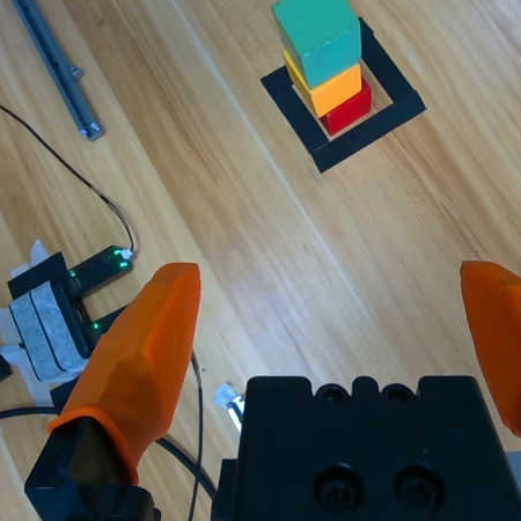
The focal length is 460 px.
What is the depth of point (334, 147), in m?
0.378
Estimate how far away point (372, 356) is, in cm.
35.2
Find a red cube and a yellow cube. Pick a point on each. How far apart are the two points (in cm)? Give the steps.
Red cube: at (356, 107), depth ≈ 35.5 cm
Yellow cube: at (325, 97), depth ≈ 32.4 cm
Offset in the image plane ≈ 2.5 cm
Depth offset = 35.5 - 32.4 = 3.1 cm
Distance = sqrt(offset in the image plane^2 + depth offset^2) = sqrt(2.5^2 + 3.1^2) = 4.0 cm
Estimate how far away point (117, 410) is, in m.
0.090
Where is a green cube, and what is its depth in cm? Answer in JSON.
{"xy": [317, 20], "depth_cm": 26.8}
